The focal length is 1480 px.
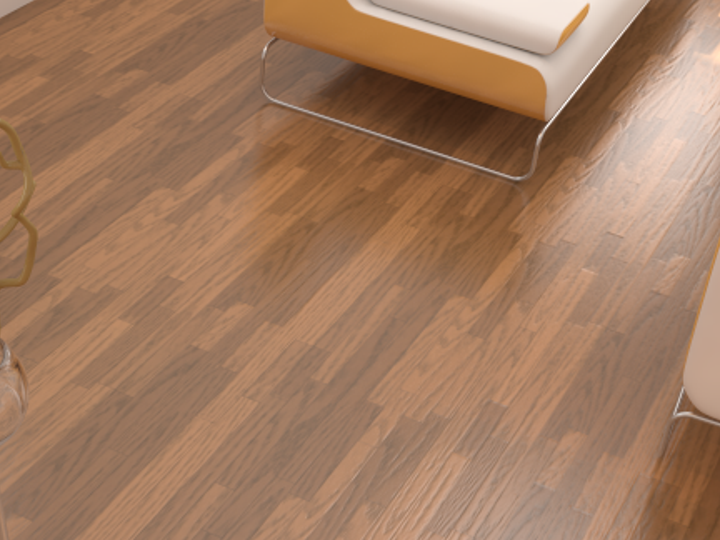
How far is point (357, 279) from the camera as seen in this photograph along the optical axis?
3.45m

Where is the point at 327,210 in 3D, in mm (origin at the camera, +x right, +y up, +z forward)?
(-80, 147, 3684)

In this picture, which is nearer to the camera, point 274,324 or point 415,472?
point 415,472

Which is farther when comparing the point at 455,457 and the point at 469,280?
the point at 469,280

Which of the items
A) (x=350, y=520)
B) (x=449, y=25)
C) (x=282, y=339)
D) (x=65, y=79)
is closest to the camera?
(x=350, y=520)

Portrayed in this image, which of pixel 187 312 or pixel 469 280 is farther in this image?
pixel 469 280

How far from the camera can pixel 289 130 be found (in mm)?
3998

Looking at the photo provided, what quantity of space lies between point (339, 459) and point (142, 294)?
2.20 ft

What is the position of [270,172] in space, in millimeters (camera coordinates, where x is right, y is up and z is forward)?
(-227, 249, 3807)

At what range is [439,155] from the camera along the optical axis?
13.0 ft

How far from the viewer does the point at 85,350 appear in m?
3.13

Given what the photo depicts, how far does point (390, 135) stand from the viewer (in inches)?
159

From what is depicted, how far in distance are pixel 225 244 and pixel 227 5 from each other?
133 cm

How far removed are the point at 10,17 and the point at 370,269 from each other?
1547 millimetres

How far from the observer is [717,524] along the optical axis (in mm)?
2879

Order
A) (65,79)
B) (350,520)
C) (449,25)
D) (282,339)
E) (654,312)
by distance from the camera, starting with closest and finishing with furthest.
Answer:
(350,520) < (282,339) < (654,312) < (449,25) < (65,79)

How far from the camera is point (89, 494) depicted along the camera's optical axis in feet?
9.12

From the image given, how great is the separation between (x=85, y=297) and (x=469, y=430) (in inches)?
35.6

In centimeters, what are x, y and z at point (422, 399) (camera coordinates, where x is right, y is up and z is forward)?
(13, -27, 311)

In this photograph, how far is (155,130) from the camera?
392cm

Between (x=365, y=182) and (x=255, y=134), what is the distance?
1.16ft

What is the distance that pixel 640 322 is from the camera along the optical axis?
3.42 meters

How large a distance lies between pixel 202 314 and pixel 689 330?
1124 millimetres
